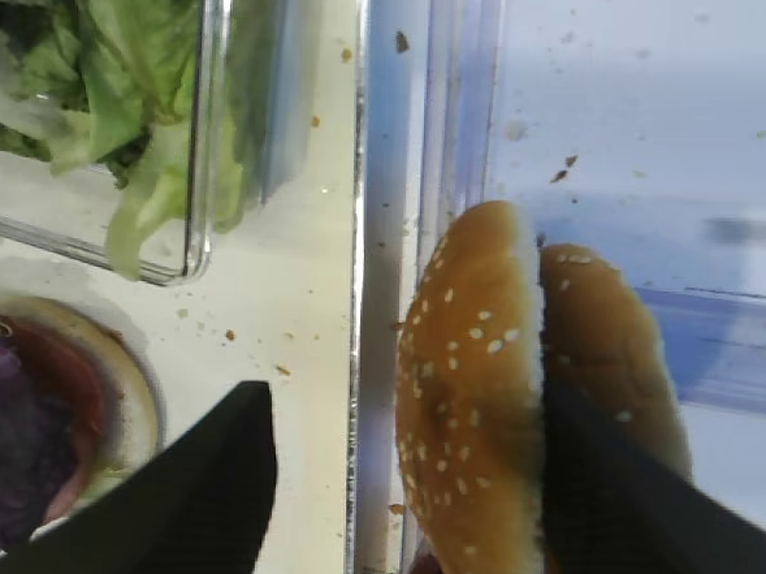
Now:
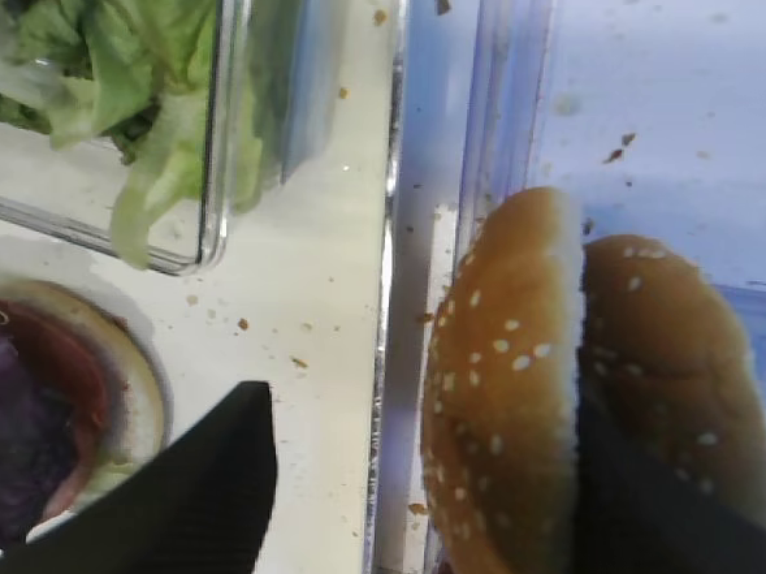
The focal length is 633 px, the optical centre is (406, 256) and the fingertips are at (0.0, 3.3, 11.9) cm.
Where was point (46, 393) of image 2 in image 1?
[47, 401]
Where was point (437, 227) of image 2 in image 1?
[405, 242]
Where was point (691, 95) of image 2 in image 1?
[624, 121]
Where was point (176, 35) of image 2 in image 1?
[163, 73]
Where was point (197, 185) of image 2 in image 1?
[183, 205]
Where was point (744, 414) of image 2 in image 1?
[653, 394]
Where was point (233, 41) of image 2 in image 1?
[212, 77]
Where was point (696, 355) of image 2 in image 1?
[614, 345]
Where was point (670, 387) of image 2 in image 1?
[594, 372]
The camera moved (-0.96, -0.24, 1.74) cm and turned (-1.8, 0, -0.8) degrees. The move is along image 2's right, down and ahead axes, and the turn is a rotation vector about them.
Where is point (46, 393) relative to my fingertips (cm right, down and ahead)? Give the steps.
Same point in image 1: (47, 401)
Lens distortion: small
With the camera's turn undone = (47, 401) rotated by (1.8, 0, 0.8) degrees = (48, 375)
Shift in y = 375 - 393 = -18 px
Pixels from centre = 375 - 256 = 119 px
Depth = (focal length * move down - pixels from centre * move ahead) / shift = (633 * (-0.24) - 119 * 1.74) / (-18) = (-151.92 - 207.06) / (-18) = -358.98 / (-18) = 19.9 cm
Right of the camera = (x - centre x) * depth / focal length = (46 - 406) * 19.9 / 633 = -11.3 cm
Down from the camera = (y - centre y) * depth / focal length = (393 - 256) * 19.9 / 633 = 4.3 cm
From the fingertips = (right, down, depth) - fingertips = (-11.3, 4.3, 19.9) - (0.0, 3.3, 11.9) = (-11.3, 1.0, 8.0) cm
Would closing now pinch that exact spot? no
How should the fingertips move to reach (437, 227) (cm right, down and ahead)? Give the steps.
Same point in image 1: (405, 242)
Lens distortion: small
With the camera's turn undone = (405, 242) rotated by (1.8, 0, 0.8) degrees = (405, 222)
Shift in x = 405 - 437 = -32 px
Pixels from centre = 405 - 406 = -1 px
Depth = (focal length * move right - pixels from centre * move ahead) / shift = (633 * (-0.96) - (-1) * 1.74) / (-32) = (-607.68 - (-1.74)) / (-32) = -605.94 / (-32) = 18.9 cm
Right of the camera = (x - centre x) * depth / focal length = (437 - 406) * 18.9 / 633 = 0.9 cm
Down from the camera = (y - centre y) * depth / focal length = (227 - 256) * 18.9 / 633 = -0.9 cm
From the fingertips = (right, down, depth) - fingertips = (0.9, -0.9, 18.9) - (0.0, 3.3, 11.9) = (0.9, -4.2, 7.0) cm
Would closing now pinch that exact spot? no
